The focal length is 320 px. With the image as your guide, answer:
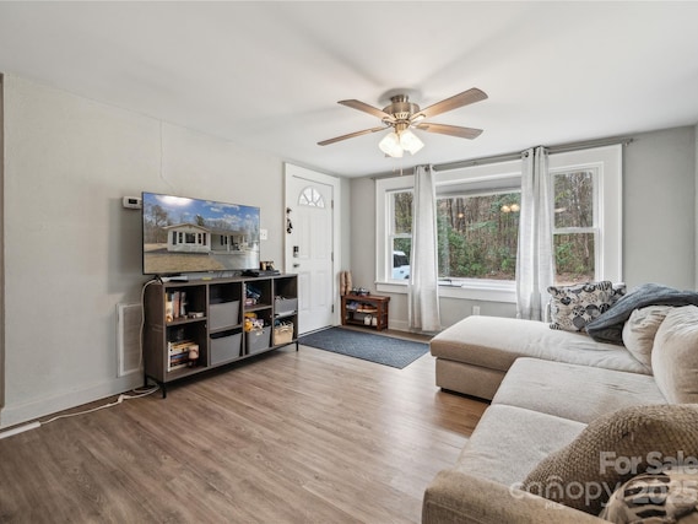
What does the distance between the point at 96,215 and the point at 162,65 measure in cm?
124

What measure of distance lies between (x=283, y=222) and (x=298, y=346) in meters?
1.51

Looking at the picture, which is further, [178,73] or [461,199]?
[461,199]

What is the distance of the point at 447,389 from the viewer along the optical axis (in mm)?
2643

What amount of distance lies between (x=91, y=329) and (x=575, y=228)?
468 centimetres

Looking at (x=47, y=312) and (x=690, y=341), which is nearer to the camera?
(x=690, y=341)

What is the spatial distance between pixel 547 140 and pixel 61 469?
4.64 metres

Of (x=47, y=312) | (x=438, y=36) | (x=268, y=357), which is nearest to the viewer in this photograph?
(x=438, y=36)

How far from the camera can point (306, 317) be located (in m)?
4.32

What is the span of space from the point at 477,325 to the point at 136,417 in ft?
9.00

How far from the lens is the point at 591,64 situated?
203 centimetres

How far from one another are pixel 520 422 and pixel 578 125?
113 inches

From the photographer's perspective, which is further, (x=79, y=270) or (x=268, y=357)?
(x=268, y=357)

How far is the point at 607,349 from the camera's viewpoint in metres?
2.29

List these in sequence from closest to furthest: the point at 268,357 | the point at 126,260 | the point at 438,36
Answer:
the point at 438,36 < the point at 126,260 < the point at 268,357

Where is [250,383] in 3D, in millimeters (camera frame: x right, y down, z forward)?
(-856, 1049, 2727)

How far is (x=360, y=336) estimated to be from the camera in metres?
4.24

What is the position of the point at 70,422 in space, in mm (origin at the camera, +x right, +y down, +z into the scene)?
(-1855, 1068, 2037)

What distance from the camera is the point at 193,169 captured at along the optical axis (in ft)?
9.82

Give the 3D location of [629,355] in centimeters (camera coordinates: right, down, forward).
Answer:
(179, 60, 215)

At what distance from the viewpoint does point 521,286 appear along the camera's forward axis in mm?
3690

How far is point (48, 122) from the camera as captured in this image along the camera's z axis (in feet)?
6.99

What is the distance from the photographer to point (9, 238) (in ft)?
6.47
